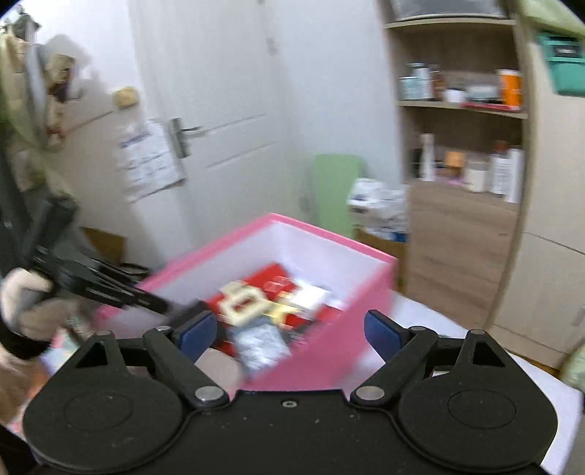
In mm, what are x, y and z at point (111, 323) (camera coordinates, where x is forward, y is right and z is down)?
(273, -212, 84)

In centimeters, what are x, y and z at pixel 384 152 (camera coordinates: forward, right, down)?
(128.9, 49.5, -52.2)

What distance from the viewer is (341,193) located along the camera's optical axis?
1.59m

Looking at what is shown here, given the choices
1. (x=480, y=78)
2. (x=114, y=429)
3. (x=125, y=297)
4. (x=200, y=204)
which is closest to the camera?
(x=114, y=429)

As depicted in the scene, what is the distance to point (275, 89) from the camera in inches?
55.64

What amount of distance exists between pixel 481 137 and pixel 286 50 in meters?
1.17

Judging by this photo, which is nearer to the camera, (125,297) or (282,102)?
(125,297)

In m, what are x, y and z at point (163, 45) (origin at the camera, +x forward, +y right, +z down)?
(0.924, -0.589, -0.988)

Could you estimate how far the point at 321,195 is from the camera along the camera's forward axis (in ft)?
5.66

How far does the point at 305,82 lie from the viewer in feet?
4.48

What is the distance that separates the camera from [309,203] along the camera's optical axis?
6.106 feet

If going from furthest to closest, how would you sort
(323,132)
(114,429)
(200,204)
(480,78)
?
(323,132)
(200,204)
(480,78)
(114,429)

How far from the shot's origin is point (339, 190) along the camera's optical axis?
1592 millimetres

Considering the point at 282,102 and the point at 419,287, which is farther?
the point at 282,102

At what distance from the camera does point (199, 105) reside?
116.3 centimetres

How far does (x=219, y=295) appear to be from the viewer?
37.5cm

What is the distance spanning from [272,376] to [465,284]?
1038 millimetres

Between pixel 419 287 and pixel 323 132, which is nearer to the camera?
pixel 419 287

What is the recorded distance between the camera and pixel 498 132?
2.474 feet

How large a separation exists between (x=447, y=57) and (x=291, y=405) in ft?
3.98

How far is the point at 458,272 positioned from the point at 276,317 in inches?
35.57

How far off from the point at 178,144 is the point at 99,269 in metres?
1.10

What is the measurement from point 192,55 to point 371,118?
96.0 centimetres
